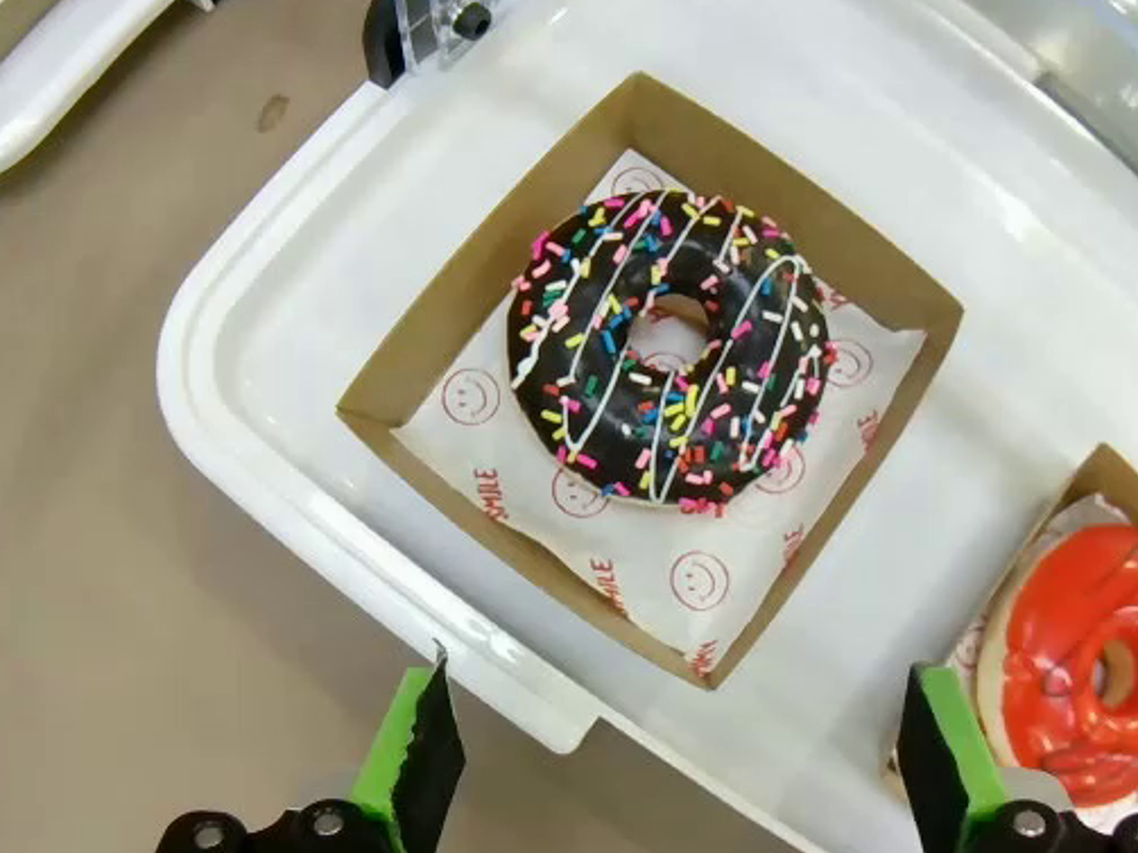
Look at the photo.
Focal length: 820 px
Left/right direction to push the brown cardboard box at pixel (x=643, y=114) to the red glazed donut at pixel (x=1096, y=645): right.
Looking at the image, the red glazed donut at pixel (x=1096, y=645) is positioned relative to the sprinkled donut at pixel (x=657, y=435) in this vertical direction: down.
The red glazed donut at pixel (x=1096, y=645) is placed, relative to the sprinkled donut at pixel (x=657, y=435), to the right in this shot.
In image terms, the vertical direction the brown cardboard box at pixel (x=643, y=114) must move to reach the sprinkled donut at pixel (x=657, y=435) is down.
